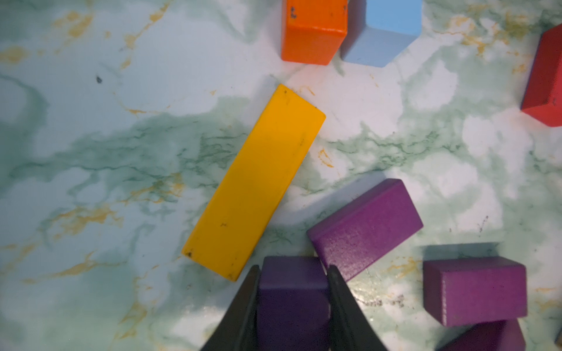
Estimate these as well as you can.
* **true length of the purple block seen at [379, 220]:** 6 cm
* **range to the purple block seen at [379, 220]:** 11 cm
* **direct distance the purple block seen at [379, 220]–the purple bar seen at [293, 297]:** 6 cm
